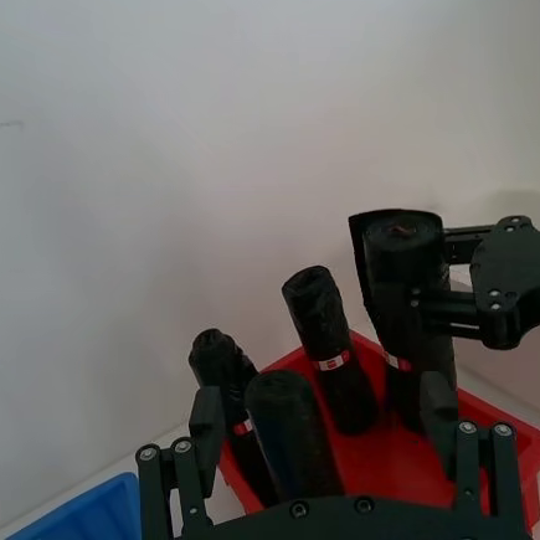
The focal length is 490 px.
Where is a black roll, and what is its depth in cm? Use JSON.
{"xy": [312, 294], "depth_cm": 39.7}
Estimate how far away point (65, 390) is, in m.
0.48
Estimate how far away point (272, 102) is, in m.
0.53
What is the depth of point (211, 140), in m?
0.51
